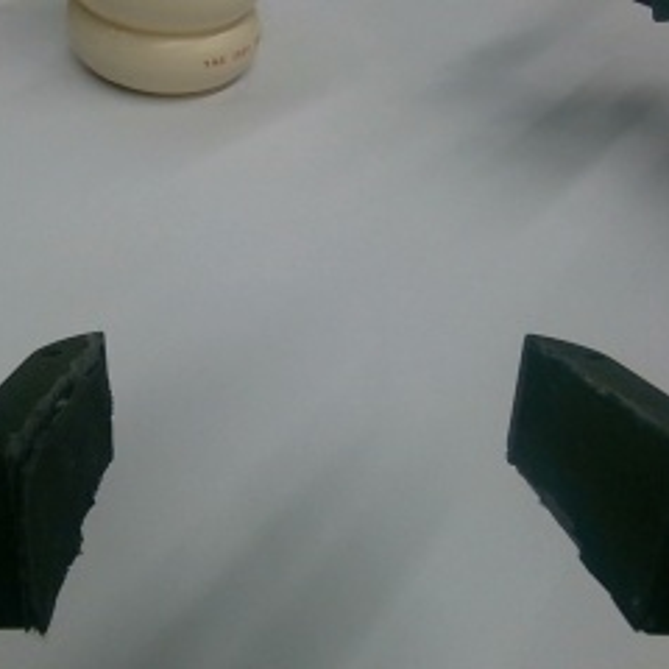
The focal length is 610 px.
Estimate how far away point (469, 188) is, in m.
0.30
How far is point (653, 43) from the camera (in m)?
0.42
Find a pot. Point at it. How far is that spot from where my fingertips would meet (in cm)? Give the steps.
Where the fingertips would meet: pixel (310, 375), depth ≈ 11.4 cm
Pot: pixel (165, 43), depth ≈ 28.9 cm
Forward = object depth - fingertip depth = 28.9 - 11.4 = 17.5 cm
Right of the fingertips ≈ -5.4 cm
Down from the fingertips ≈ -14.7 cm
Straight-line distance = √(forward² + right² + down²) = √(17.5² + (-5.4)² + (-14.7)²) = 23.5 cm
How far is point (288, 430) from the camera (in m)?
0.21
